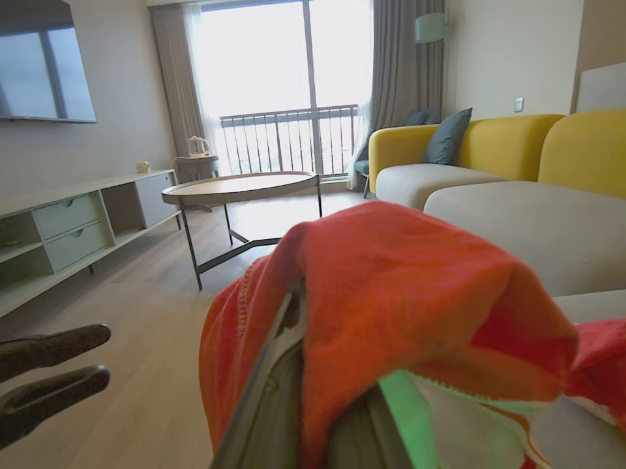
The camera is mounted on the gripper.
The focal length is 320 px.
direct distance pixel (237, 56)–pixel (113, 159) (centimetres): 179
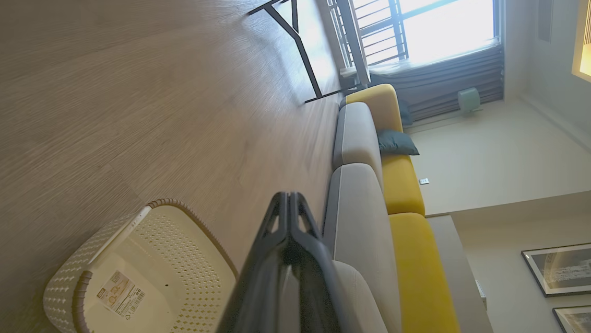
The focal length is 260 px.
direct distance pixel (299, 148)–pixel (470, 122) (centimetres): 275
